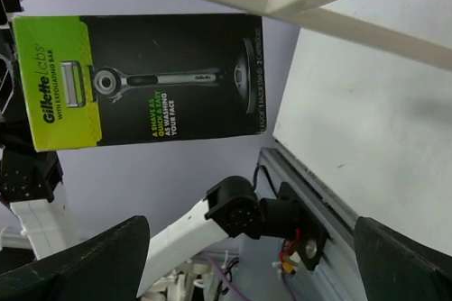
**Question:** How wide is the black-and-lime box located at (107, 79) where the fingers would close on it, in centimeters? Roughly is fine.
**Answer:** 9 cm

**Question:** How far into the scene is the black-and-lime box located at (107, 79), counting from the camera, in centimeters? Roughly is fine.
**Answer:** 26 cm

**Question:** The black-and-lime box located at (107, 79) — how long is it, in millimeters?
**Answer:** 174 mm

